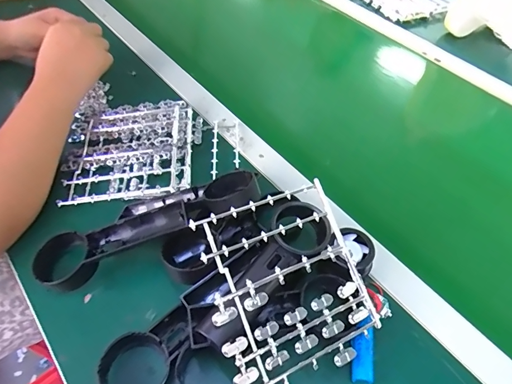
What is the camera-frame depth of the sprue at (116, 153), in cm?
48.7
